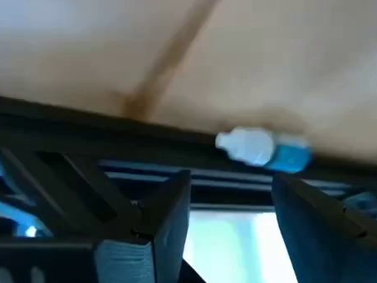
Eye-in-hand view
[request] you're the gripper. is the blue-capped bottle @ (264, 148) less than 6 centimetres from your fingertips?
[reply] Yes.
